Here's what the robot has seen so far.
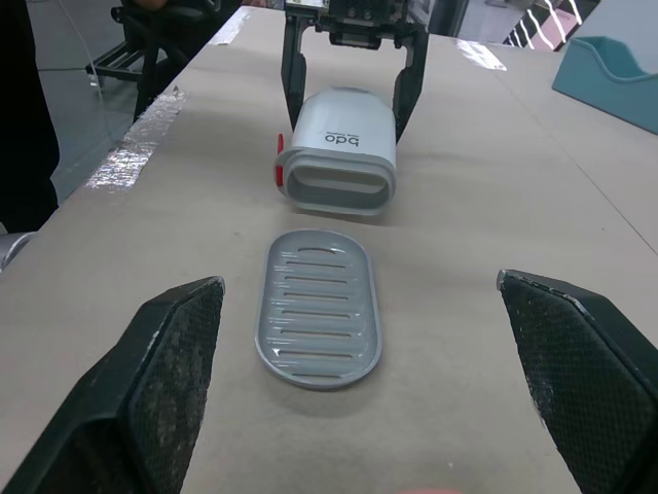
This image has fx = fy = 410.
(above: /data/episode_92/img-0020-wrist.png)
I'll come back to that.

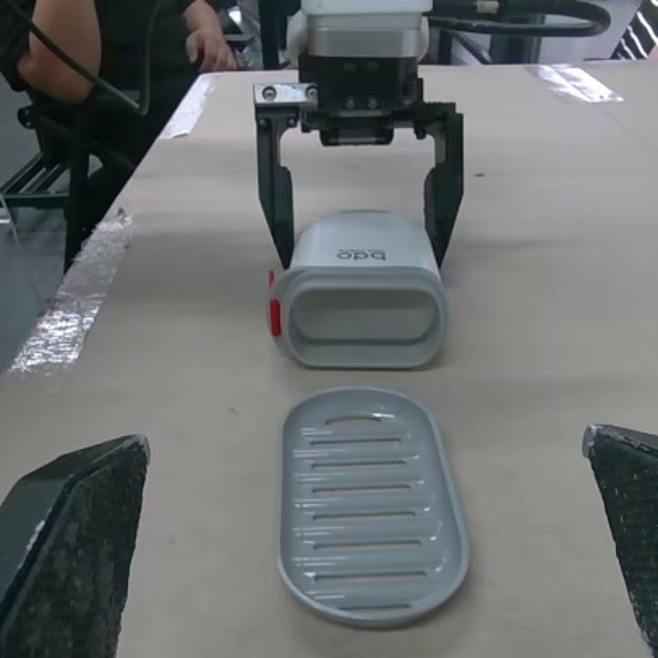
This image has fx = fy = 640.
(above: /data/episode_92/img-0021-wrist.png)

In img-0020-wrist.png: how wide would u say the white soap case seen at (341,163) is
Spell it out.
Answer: six centimetres
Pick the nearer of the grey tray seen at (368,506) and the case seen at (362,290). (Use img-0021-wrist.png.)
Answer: the grey tray
